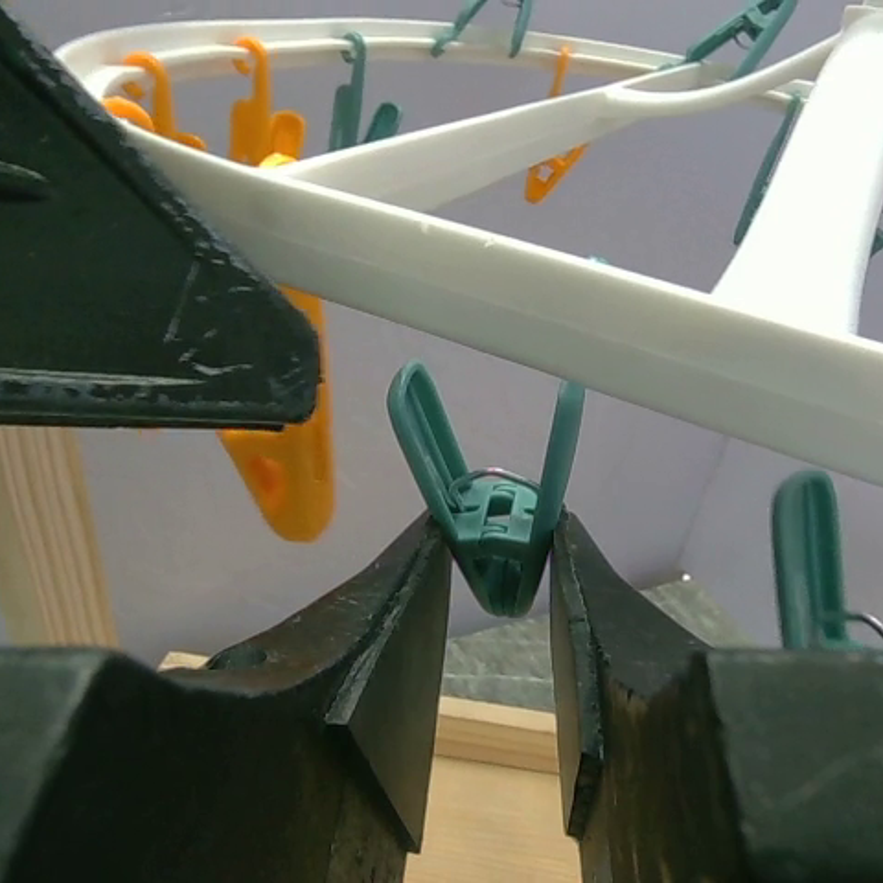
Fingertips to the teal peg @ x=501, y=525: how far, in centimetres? ~2.2 centimetres
